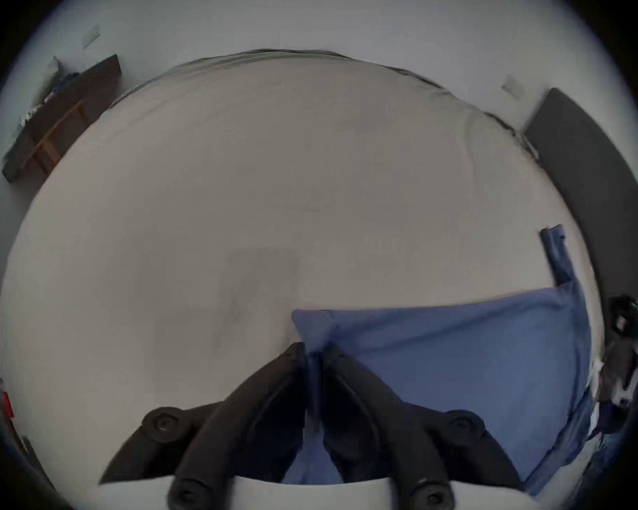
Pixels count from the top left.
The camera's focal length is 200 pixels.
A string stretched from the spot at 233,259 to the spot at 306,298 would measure 46 millimetres.
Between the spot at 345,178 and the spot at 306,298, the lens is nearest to the spot at 306,298.
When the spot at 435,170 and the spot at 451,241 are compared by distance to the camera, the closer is the spot at 451,241.
